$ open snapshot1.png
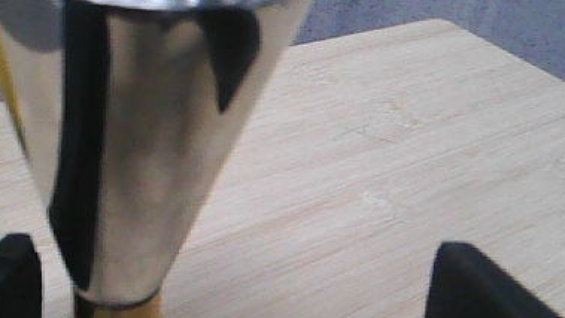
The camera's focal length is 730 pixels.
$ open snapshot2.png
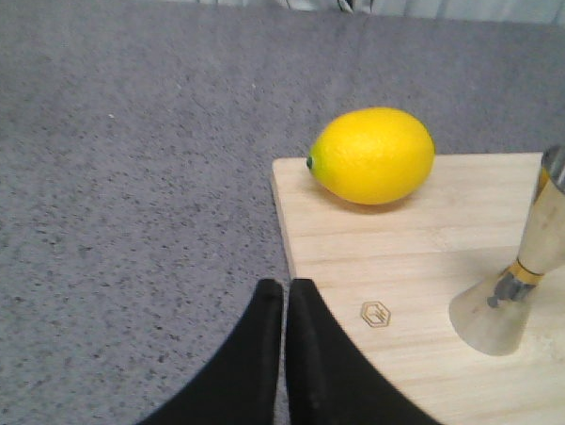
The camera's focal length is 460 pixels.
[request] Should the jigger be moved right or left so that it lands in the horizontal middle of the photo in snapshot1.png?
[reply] Right.
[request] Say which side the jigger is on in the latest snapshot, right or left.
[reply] Right.
